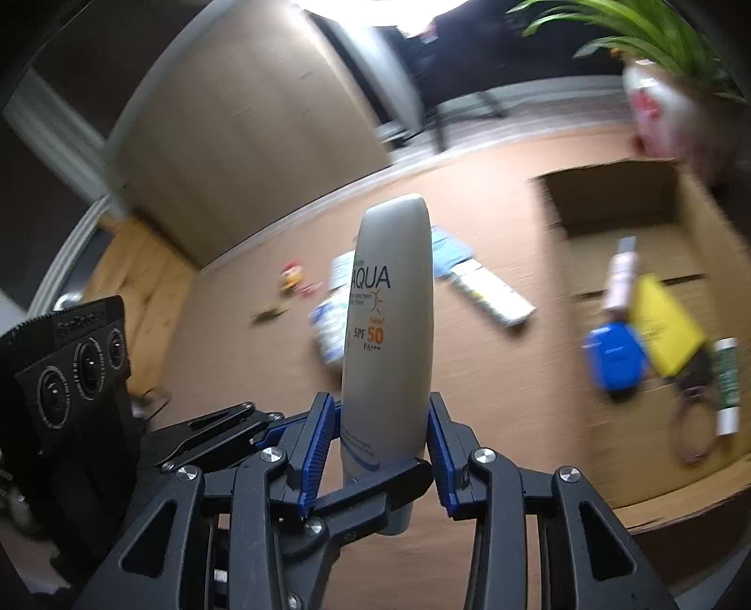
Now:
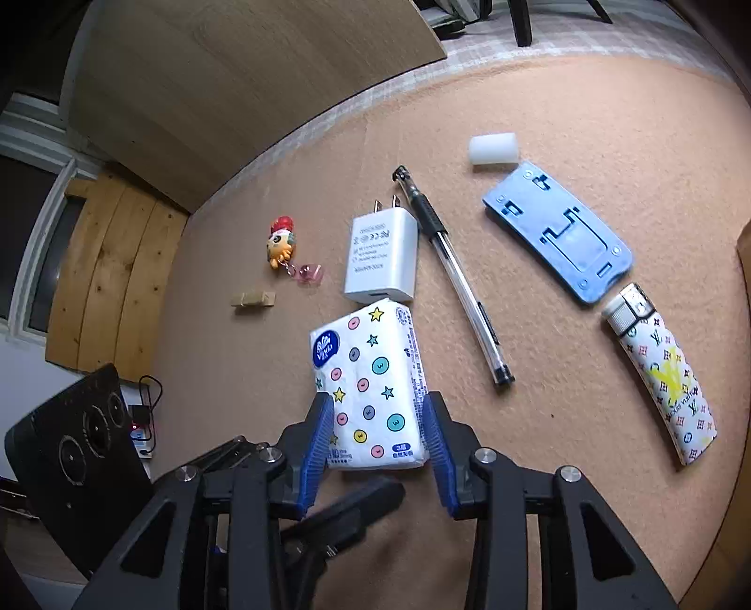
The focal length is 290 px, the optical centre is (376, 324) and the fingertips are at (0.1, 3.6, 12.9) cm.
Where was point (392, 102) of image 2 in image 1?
[360, 196]
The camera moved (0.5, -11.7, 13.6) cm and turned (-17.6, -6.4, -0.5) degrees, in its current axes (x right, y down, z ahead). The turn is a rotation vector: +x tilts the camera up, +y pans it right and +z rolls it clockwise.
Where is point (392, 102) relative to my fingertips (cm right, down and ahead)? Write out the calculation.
In image 1: (360, 196)
Lens distortion: too large to triangulate
Depth by eye ~ 20.5 cm
Right of the camera ~ 1.4 cm
Down from the camera ~ -20.1 cm
Offset = (right, down, depth) - fingertips = (1.4, -20.1, 20.5) - (0.1, 3.6, 12.9) = (1.3, -23.7, 7.6) cm
Between the fingers? no
